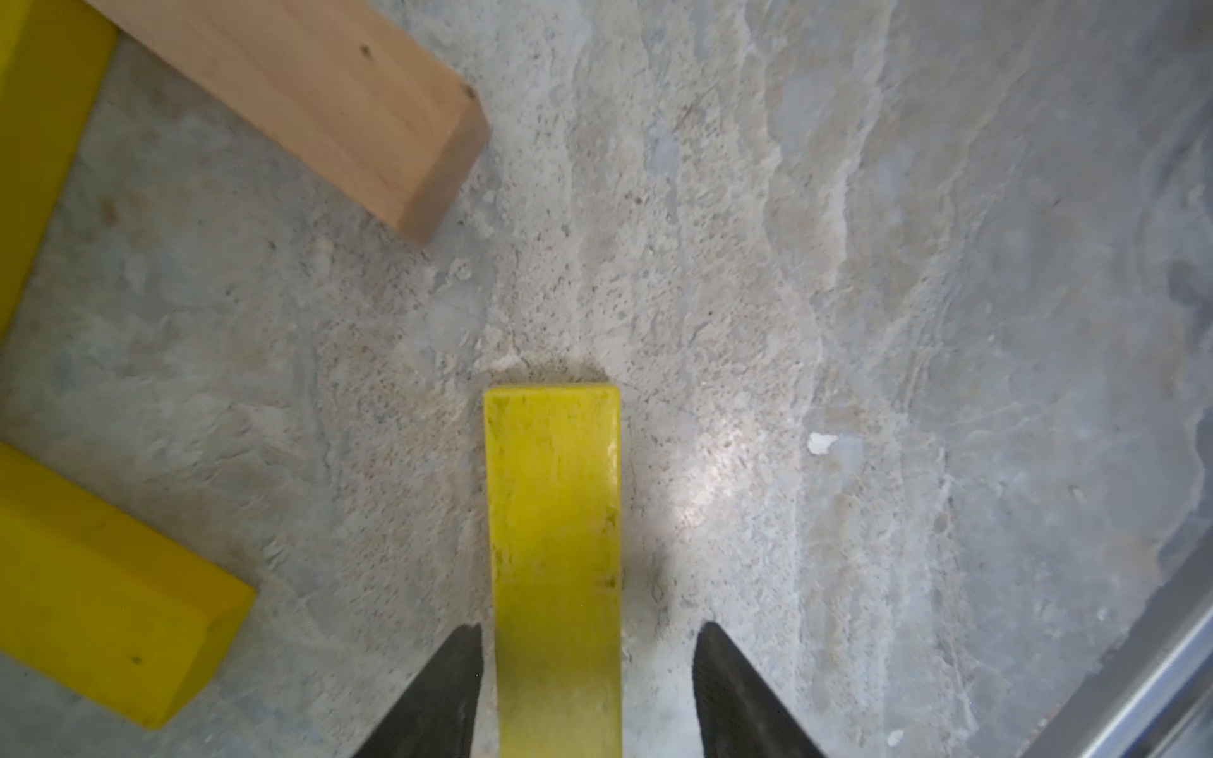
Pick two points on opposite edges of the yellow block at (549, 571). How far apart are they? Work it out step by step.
Actual size ≈ 2.8 cm
Edges: (492, 571), (620, 571)
Apparent size = 620 - 492 = 128 px
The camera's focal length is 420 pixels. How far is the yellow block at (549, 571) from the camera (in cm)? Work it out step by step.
Distance = focal length · actual size / apparent size = 420 · 2.8 / 128 = 9.2 cm
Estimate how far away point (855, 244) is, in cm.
9.9
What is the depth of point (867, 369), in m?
0.104
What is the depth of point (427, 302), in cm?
9.6
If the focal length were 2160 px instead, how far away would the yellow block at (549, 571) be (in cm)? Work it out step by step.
Distance = focal length · actual size / apparent size = 2160 · 2.8 / 128 = 47.2 cm
